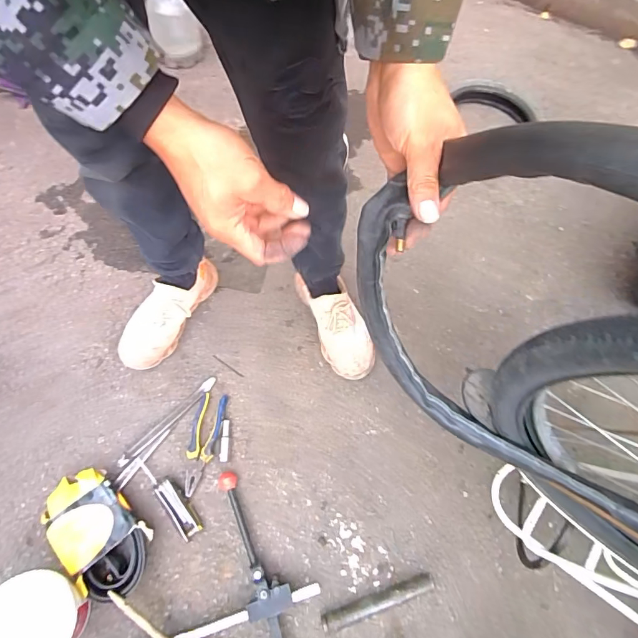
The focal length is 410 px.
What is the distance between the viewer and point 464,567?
2.529 ft

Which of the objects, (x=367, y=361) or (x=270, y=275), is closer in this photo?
(x=367, y=361)

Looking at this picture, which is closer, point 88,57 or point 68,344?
point 88,57

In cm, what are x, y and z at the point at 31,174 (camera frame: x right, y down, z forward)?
(-77.1, -38.8, 105.2)

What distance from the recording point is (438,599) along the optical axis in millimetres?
742

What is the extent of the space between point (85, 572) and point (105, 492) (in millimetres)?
115

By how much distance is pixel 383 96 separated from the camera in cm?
32.6

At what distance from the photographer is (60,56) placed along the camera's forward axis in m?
0.249

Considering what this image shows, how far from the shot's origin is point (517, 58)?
1.484 meters

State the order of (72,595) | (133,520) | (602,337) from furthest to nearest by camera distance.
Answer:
(133,520), (72,595), (602,337)

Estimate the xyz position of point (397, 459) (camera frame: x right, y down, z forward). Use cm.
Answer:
(15.3, 27.5, 84.1)

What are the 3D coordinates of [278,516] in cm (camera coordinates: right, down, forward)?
(-7.6, 36.2, 77.5)

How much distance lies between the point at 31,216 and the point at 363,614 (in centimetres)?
112.6

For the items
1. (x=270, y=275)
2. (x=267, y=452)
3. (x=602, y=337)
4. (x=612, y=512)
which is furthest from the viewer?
(x=270, y=275)

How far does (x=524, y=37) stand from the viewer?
5.076 feet

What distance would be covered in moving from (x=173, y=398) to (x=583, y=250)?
1.098 meters

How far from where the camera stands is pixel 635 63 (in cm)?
151.5

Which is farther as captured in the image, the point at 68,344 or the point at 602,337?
the point at 68,344

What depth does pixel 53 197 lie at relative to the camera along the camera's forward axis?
1.028 m

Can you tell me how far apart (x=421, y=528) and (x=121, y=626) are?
52.9cm

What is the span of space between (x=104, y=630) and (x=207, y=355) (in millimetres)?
487

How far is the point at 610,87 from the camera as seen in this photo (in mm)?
1476

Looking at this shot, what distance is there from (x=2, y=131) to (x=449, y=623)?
1.562m
